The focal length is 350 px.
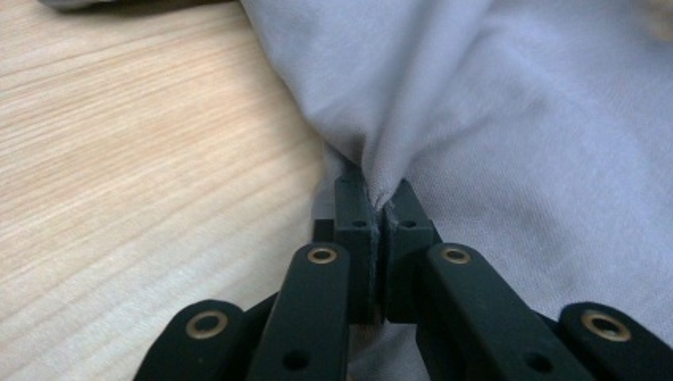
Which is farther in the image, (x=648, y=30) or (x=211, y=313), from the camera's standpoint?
(x=648, y=30)

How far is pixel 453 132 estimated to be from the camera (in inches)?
5.13

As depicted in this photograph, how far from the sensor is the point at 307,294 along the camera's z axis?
0.06 m

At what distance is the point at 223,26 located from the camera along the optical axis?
16.0cm

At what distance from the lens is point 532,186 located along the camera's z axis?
11.5cm

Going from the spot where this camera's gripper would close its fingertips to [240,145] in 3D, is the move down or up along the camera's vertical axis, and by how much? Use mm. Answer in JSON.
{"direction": "up", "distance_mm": 24}

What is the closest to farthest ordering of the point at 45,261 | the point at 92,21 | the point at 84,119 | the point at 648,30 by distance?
1. the point at 45,261
2. the point at 84,119
3. the point at 92,21
4. the point at 648,30

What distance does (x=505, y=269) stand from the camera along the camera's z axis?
0.10 metres

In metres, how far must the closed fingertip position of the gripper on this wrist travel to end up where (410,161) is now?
0.02

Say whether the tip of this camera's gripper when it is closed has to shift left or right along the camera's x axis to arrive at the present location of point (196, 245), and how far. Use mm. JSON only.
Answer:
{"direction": "left", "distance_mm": 54}

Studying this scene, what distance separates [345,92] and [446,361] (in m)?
0.09

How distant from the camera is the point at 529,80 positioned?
5.96 inches

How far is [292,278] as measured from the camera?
66 millimetres

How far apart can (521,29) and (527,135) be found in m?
0.08

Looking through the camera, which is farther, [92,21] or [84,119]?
[92,21]

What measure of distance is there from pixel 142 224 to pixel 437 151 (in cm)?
10.3

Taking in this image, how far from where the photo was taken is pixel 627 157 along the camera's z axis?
0.14 m

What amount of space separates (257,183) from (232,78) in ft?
0.17

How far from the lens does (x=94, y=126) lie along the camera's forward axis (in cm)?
12.9

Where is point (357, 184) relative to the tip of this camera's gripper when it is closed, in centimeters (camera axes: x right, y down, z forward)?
(-0.4, -0.9, -1.5)

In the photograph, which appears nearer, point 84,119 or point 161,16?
point 84,119

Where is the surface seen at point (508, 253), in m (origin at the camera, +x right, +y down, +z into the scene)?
(0.052, 0.019, 0.103)

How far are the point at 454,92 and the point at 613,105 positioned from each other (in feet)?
0.26

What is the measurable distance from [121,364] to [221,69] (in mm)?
113

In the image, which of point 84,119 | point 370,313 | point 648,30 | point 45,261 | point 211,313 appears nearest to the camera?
point 211,313

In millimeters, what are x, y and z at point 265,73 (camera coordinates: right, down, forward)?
(-30, -50, 147)

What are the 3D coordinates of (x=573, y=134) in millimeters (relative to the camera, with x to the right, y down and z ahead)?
(94, -23, 136)
